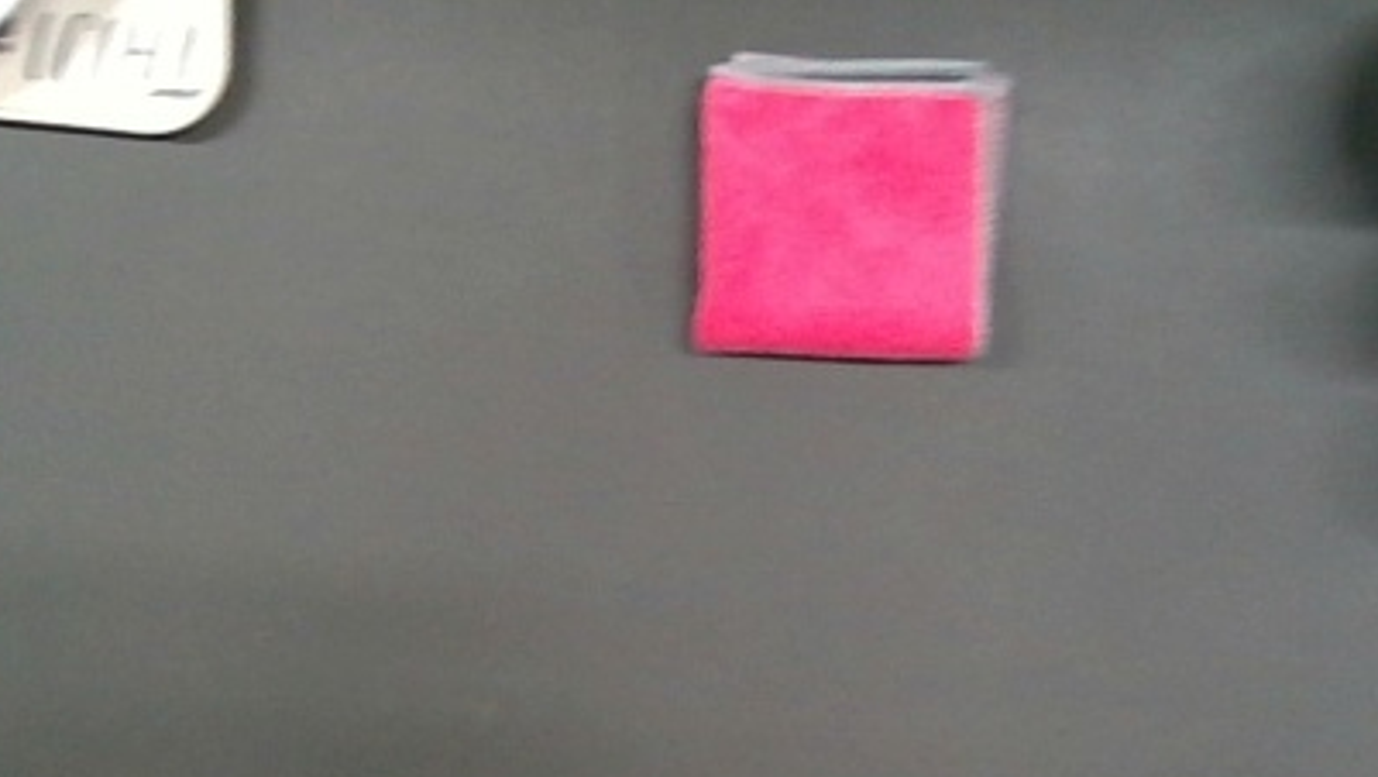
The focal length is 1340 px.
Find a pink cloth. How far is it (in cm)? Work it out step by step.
Location: (850, 177)
Edge pixels: (701, 203), (993, 217)
Span in the image = √((993 - 701)² + (217 - 203)²) = 292 px
Real span ≈ 12.1 cm
Depth = focal length · real span / span in the image = 1340 · 12.1 / 292 = 55.5 cm
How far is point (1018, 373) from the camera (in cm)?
57.7
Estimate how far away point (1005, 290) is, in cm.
57.0
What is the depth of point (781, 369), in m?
0.583
